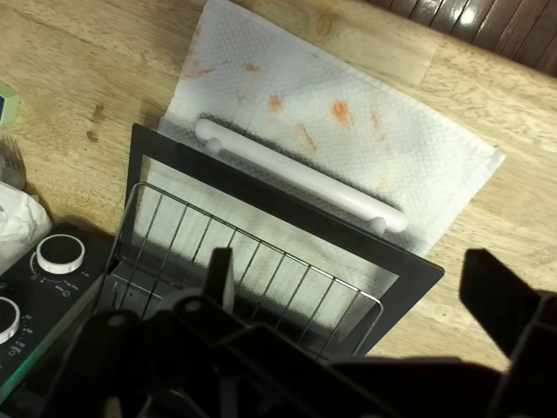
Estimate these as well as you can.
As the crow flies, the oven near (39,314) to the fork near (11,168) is 197 millimetres.
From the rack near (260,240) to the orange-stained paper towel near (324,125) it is 129 millimetres.
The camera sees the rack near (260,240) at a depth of 420 millimetres.
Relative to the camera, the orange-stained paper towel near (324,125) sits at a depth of 370 millimetres.
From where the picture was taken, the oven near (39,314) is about 382 millimetres away.
